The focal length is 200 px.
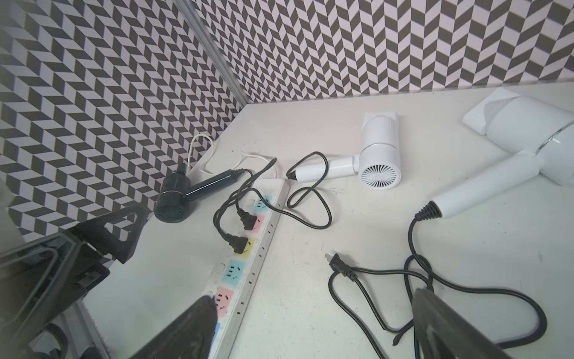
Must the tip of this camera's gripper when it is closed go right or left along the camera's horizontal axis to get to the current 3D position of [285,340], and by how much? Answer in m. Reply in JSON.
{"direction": "left", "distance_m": 0.028}

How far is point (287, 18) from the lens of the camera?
48.8 cm

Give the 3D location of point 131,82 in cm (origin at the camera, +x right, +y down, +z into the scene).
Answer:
(-44.6, -25.6, 52.6)

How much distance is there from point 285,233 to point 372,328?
0.190 meters

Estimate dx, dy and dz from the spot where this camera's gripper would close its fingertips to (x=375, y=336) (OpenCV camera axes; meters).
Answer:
(0.084, 0.118, 0.148)

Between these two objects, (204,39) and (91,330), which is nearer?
(91,330)

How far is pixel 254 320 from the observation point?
11.91 inches

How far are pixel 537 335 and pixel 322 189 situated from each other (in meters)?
0.308

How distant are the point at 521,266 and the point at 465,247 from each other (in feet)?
0.173

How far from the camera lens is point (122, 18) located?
491 mm

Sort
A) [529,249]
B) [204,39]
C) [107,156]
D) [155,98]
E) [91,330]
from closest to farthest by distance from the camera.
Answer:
[529,249], [91,330], [107,156], [155,98], [204,39]

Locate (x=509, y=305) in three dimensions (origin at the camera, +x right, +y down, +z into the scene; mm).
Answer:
(226, 119, 216)

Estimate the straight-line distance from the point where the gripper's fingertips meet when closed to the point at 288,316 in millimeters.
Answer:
232

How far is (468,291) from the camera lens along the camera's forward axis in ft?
0.766

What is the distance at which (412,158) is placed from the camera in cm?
36.8

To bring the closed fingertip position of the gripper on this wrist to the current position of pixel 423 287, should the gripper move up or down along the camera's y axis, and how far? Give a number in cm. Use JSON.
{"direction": "down", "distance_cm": 6.7}

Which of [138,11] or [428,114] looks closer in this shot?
[428,114]

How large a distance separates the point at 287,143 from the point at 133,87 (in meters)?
0.435

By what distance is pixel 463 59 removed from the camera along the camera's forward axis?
40.0cm

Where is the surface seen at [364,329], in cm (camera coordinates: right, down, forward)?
(7.7, 16.3, 24.6)

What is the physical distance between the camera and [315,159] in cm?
45.3

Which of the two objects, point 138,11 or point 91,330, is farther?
point 138,11

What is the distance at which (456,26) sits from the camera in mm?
369

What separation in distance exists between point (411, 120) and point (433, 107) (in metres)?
0.052

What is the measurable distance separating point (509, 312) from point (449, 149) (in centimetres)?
23.6

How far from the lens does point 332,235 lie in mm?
337

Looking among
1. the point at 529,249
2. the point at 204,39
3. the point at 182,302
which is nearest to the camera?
the point at 529,249
